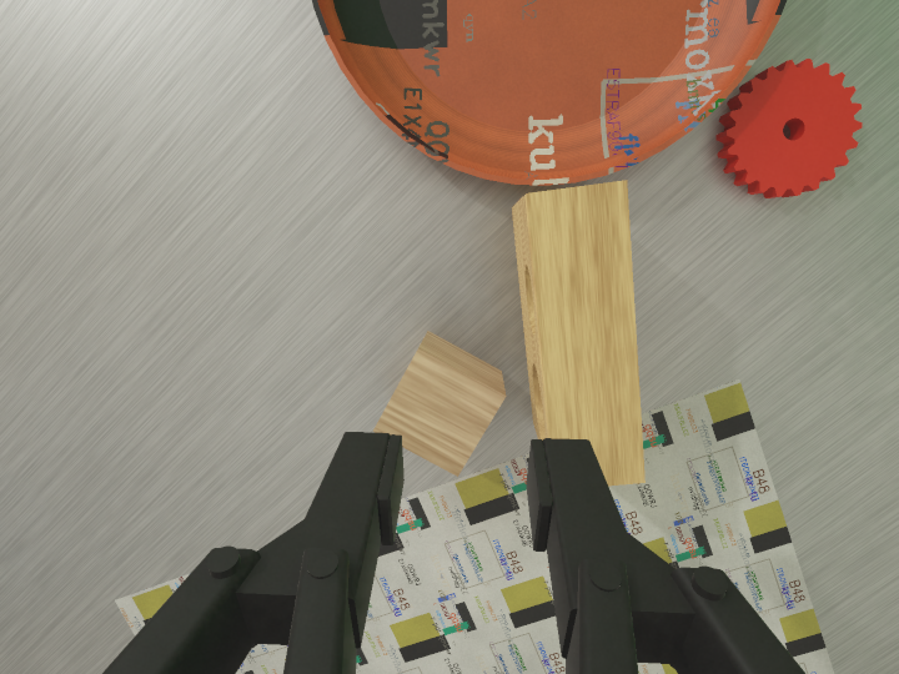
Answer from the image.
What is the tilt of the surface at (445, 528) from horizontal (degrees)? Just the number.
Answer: 0
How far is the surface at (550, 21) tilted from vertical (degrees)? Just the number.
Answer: 90
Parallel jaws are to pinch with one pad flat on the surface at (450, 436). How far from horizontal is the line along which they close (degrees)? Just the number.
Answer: 90
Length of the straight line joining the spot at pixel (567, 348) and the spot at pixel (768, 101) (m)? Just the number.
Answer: 0.119
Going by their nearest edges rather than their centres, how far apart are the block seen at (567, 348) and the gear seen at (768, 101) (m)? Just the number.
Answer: 0.051
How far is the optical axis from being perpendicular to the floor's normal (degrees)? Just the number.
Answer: 79
